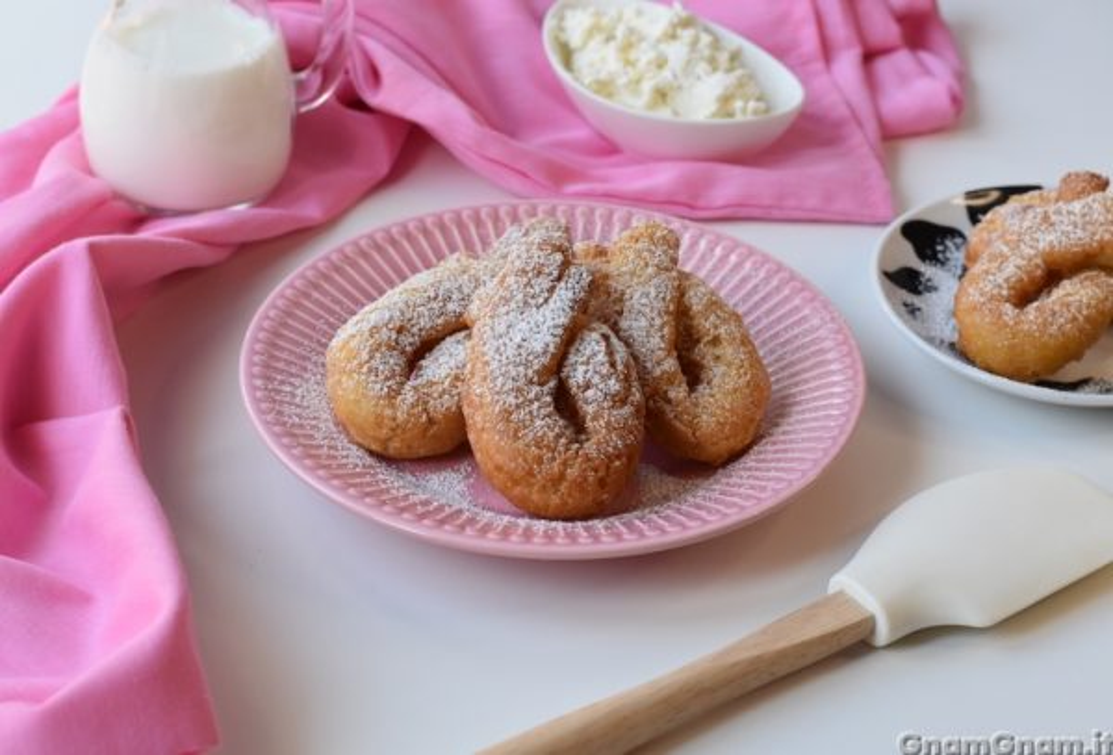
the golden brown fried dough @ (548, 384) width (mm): 53
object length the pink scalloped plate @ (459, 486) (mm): 200
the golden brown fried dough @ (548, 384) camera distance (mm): 638
